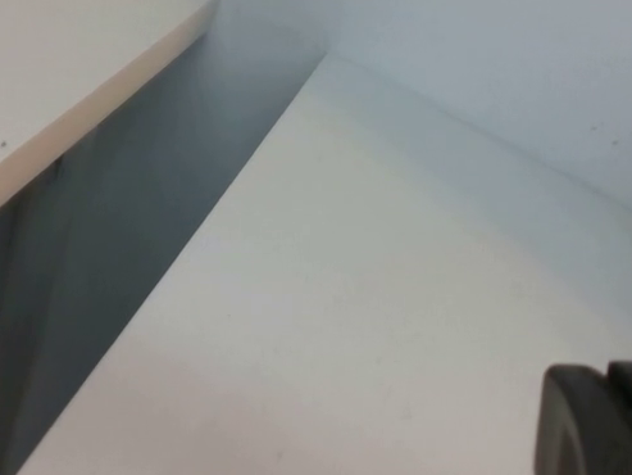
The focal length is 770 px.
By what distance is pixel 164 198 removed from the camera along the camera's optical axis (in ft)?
2.390

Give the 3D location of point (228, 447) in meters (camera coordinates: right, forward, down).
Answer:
(-0.033, 0.296, 0.080)

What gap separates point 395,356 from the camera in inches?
14.82

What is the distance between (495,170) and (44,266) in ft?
1.422

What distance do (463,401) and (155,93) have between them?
41.8 cm

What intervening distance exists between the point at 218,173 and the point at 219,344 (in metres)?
0.382

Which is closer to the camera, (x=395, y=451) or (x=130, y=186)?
(x=395, y=451)

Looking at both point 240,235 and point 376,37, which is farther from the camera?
point 376,37

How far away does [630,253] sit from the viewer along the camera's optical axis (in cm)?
56.5

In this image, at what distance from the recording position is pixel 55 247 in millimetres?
738

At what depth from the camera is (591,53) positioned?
1.853ft

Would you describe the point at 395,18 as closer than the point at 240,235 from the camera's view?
No

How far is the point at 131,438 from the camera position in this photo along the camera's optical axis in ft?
0.922

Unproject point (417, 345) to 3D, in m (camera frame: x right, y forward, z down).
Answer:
(0.051, 0.389, 0.054)

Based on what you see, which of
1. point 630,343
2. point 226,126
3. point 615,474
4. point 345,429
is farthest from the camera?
point 226,126

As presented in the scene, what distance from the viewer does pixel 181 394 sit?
0.305m

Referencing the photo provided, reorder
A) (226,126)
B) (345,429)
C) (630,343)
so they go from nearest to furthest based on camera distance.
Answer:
(345,429)
(630,343)
(226,126)

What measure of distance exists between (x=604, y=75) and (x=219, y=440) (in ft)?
1.370

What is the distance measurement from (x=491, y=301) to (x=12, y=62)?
30.0 centimetres

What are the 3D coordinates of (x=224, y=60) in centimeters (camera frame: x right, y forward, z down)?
(-7.6, 63.9, -14.7)

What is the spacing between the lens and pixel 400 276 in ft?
1.413

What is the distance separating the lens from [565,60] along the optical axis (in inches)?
22.54

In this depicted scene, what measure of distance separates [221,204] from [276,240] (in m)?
0.037
